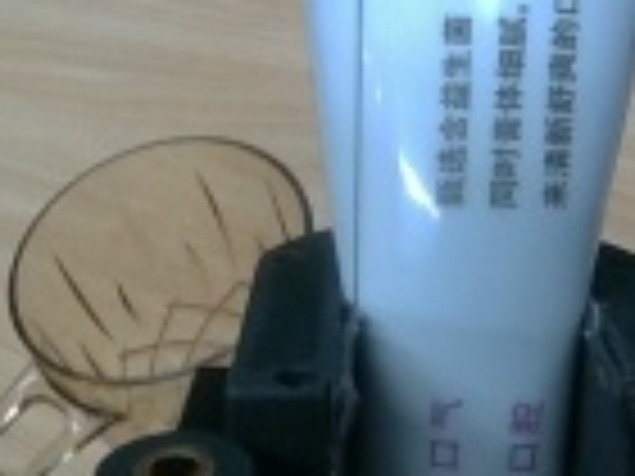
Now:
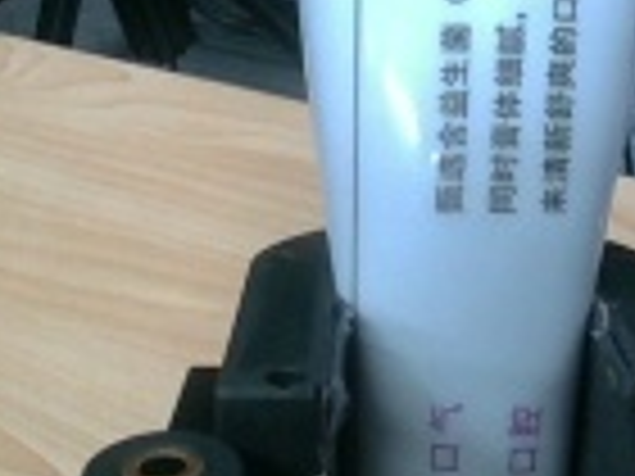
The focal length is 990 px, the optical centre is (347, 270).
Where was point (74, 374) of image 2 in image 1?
[8, 130]
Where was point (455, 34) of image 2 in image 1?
moved
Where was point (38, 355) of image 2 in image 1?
out of view
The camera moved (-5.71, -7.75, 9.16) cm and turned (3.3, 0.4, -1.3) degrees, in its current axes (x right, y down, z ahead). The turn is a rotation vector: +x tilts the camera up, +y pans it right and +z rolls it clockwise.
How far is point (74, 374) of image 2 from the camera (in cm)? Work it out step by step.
Match in image 1: (8, 130)
Lens distortion: small
Corrected for the turn = (8, 130) rotated by (-3.3, -0.4, 1.3) degrees = (5, 180)
Parallax in y = 180 - 374 = -194 px
Pixels from centre = 180 - 270 = -90 px
Depth = (focal length * move down - pixels from centre * move ahead) / parallax = (990 * (-7.75) - (-90) * 9.16) / (-194) = (-7672.5 - (-824.4)) / (-194) = -6848.1 / (-194) = 35.3 cm
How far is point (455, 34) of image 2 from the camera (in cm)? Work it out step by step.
Match in image 1: it moved, so can't triangulate
Depth ~ 7.6 cm
